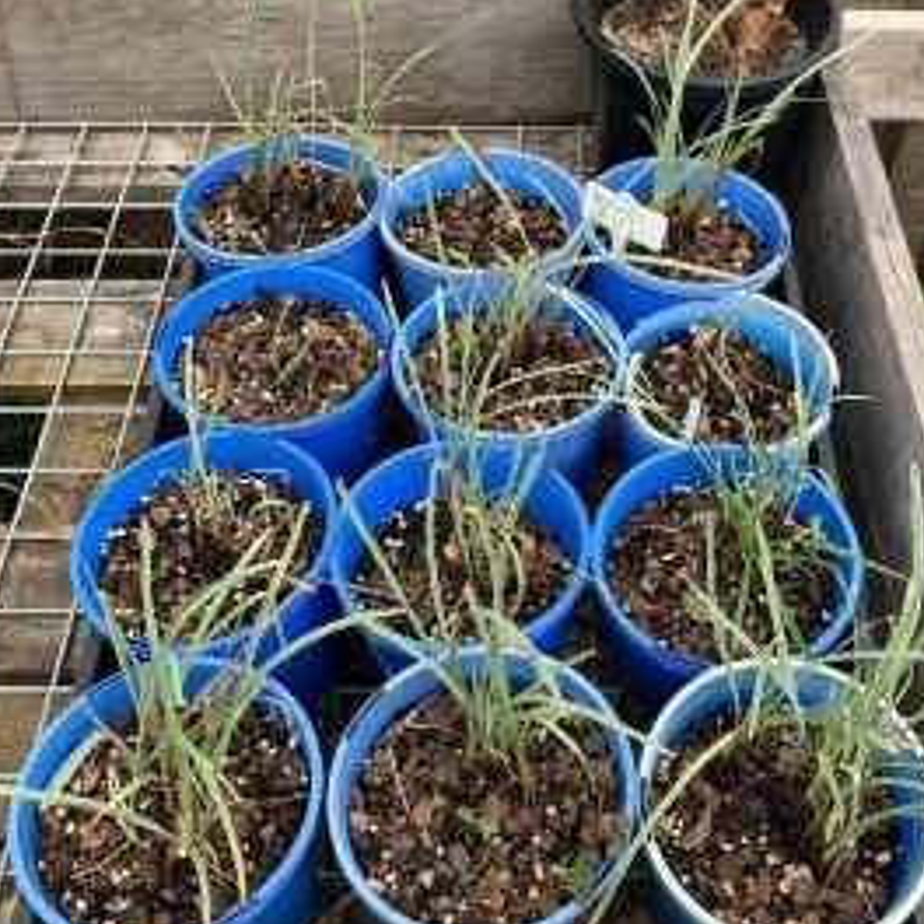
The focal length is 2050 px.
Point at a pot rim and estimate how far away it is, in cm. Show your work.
Position in the image: (225, 918)
Edges: (26, 897), (320, 764)
Size in the image = √((320 − 26)² + (897 − 764)²) = 323 px
Real size ≈ 12.5 cm
Distance from the camera = focal length × real size / size in the image = 2050 × 12.5 / 323 = 79.3 cm
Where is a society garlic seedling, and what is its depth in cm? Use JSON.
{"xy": [883, 719], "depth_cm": 81.8}
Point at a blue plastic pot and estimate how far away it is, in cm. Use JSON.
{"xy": [362, 750], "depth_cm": 85.6}
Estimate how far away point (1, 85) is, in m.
1.184
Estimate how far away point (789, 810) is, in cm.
84.4
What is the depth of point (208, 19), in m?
1.153
